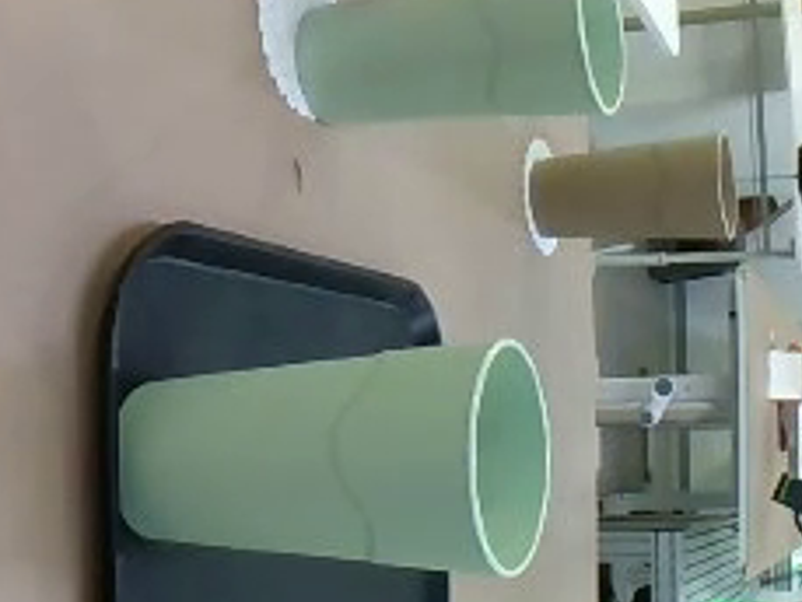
the brown cup at 660,190 length (inches): 6
grip width for the brown cup at 660,190 (inches): 3
